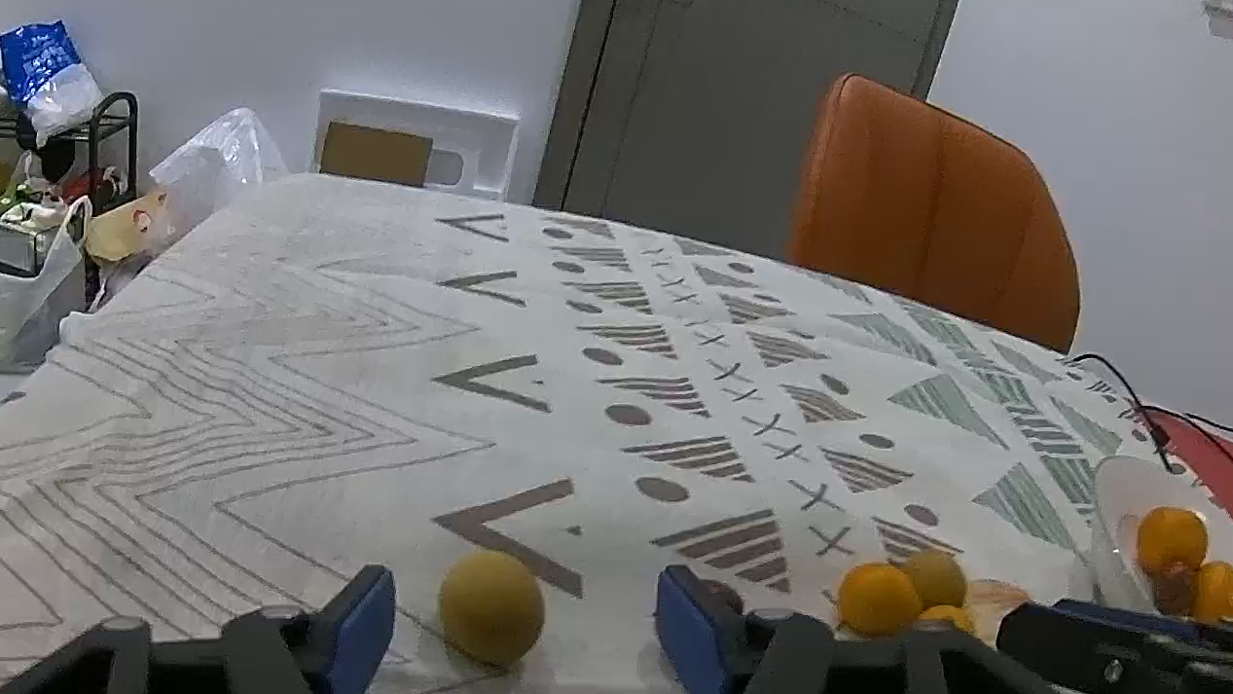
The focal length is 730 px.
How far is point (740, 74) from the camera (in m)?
1.49
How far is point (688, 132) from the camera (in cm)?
157.4
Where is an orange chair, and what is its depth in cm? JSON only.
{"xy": [931, 210], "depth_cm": 74.2}
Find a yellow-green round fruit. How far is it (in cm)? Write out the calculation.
Pixel: (490, 606)
Edges: (443, 579), (539, 637)
Size in pixels = sqrt((539 - 443)^2 + (637 - 579)^2) = 112 px
Physical size: about 2.8 cm
Depth = focal length * physical size / size in pixels = 730 * 2.8 / 112 = 18.2 cm
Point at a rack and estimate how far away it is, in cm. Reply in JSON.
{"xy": [21, 176], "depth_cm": 134.2}
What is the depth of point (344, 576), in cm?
18.4
